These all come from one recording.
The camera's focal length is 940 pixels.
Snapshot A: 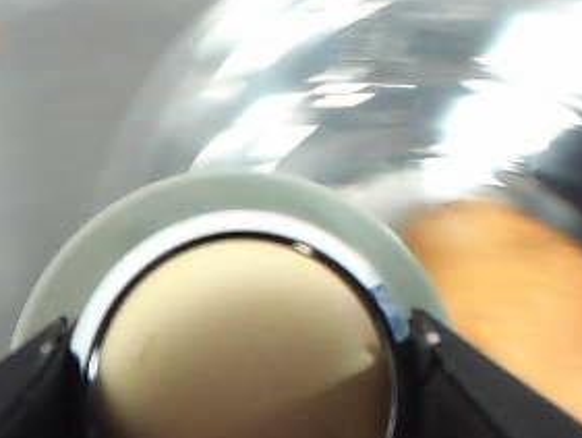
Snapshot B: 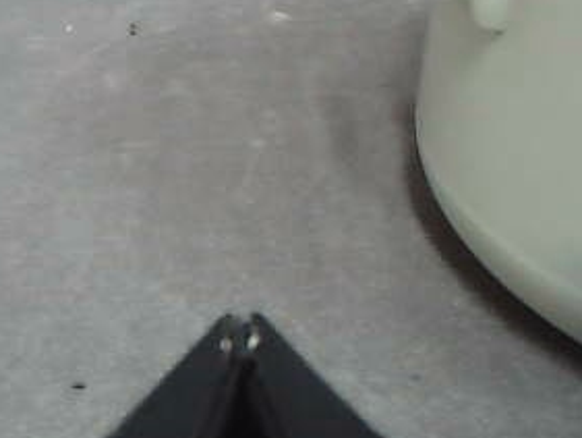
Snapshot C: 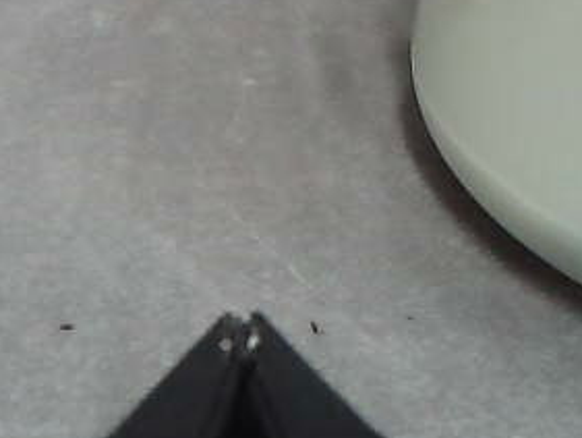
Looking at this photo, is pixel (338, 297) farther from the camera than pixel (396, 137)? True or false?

false

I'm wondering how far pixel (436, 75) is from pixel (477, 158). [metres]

0.034 m

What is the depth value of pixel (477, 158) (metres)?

0.280 m

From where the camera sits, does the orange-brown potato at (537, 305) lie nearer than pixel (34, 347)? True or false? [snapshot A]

false

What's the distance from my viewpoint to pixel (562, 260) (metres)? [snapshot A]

0.250 m

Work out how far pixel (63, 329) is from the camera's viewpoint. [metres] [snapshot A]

0.123 m

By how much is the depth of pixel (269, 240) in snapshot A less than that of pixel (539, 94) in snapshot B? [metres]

0.132 m

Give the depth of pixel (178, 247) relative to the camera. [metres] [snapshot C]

0.300 m

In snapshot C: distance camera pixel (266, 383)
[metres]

0.108 m

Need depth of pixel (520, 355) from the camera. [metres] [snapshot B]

0.294 m

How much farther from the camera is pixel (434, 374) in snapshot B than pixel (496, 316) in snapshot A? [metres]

0.039 m

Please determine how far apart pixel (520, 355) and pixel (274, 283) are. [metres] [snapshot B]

0.081 m

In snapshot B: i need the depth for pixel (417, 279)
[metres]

0.322 m

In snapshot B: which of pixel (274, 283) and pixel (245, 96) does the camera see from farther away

pixel (245, 96)

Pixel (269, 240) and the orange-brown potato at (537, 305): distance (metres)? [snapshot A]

0.147 m

